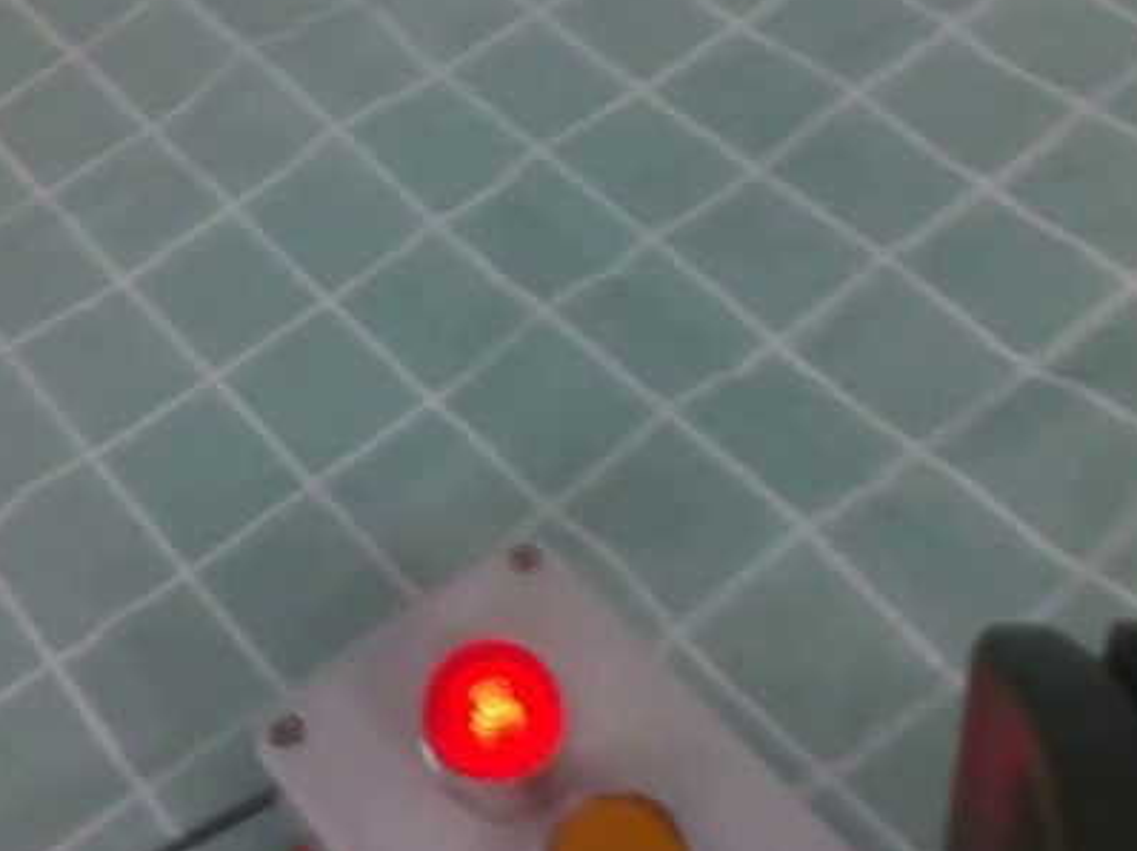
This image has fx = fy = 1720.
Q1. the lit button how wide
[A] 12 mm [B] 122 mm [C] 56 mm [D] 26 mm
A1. [D]

